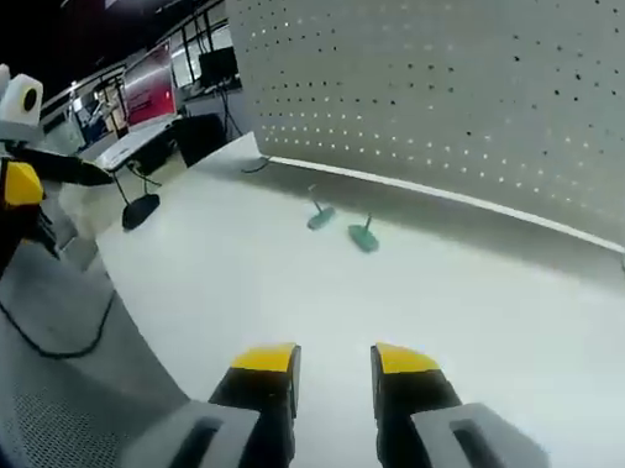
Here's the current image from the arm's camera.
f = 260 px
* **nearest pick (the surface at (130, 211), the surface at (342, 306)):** The surface at (342, 306)
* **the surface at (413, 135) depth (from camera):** 30.7 cm
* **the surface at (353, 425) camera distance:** 15.5 cm
